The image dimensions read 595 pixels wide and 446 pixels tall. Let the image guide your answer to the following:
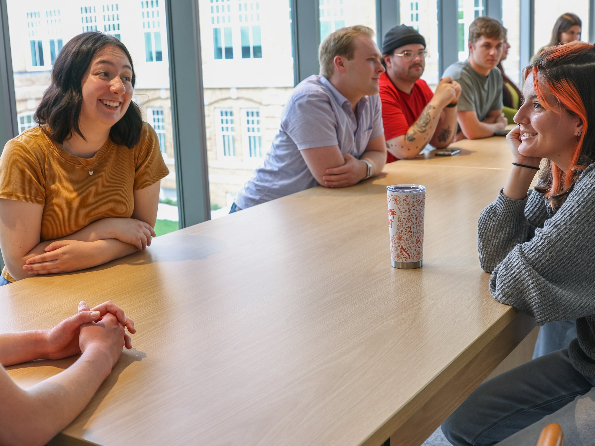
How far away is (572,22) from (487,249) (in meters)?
3.92

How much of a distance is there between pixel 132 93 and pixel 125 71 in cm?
16

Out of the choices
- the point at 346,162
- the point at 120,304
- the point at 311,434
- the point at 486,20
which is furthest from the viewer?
the point at 486,20

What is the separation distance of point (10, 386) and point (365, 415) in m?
0.45

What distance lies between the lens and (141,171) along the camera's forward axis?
6.28 feet

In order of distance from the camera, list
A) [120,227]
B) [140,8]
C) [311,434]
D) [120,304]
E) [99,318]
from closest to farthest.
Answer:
1. [311,434]
2. [99,318]
3. [120,304]
4. [120,227]
5. [140,8]

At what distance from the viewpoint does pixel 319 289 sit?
1.50 meters

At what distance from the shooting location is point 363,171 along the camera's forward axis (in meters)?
2.68

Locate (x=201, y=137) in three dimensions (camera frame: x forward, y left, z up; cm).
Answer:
(352, 47, 42)

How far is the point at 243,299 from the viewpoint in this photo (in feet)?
4.75

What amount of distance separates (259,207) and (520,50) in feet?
20.7

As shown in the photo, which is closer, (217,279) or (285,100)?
(217,279)

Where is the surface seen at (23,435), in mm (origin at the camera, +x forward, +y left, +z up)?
(894, 338, -262)

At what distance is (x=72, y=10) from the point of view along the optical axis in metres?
3.04

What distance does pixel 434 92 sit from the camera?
10.9ft

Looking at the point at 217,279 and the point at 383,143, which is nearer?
the point at 217,279

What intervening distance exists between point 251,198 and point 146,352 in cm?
177

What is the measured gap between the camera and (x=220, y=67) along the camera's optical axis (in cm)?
367

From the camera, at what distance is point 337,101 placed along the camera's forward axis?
2.75 meters

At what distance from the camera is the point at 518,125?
1658 millimetres

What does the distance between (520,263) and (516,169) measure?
1.05 feet

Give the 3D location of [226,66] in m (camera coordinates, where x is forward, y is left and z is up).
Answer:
(3.73, 0.37, 0.82)

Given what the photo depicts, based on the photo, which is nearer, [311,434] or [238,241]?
[311,434]
